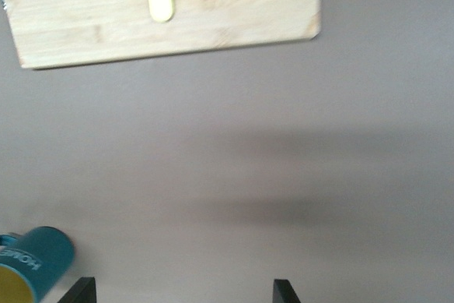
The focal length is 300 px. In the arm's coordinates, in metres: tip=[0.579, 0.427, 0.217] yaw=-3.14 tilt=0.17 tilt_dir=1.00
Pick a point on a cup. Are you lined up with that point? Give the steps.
Cup: pixel (8, 283)
Spot straight below the gripper: (213, 177)
Offset right in the image ≈ -0.257 m
Offset up in the image ≈ -0.127 m
Image right, in the arm's axes = (cos(yaw), sin(yaw)) = (cos(-3.14), sin(-3.14)) = (-1.000, -0.002)
Image up, in the arm's axes = (-sin(yaw), cos(yaw)) = (0.002, -1.000)
Move = offset right · image right + offset up · image up = -0.257 · (-1.000, -0.002) + (-0.127) · (0.002, -1.000) = (0.257, 0.128) m
New position = tip + move = (0.579, 0.427) + (0.257, 0.128) = (0.836, 0.555) m
Distance to move = √(0.257² + 0.128²) = 0.287 m
Lined up (within 0.02 m)? 0.287 ≥ 0.02, so no
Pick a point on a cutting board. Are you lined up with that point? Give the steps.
Cutting board: pixel (63, 26)
Spot straight below the gripper: (213, 177)
Offset right in the image ≈ -0.162 m
Offset up in the image ≈ 0.175 m
Image right, in the arm's axes = (cos(yaw), sin(yaw)) = (cos(-3.14), sin(-3.14)) = (-1.000, -0.002)
Image up, in the arm's axes = (-sin(yaw), cos(yaw)) = (0.002, -1.000)
Move = offset right · image right + offset up · image up = -0.162 · (-1.000, -0.002) + 0.175 · (0.002, -1.000) = (0.162, -0.175) m
New position = tip + move = (0.579, 0.427) + (0.162, -0.175) = (0.741, 0.252) m
Distance to move = √(0.162² + (-0.175)²) = 0.238 m
Lined up (within 0.02 m)? 0.238 ≥ 0.02, so no
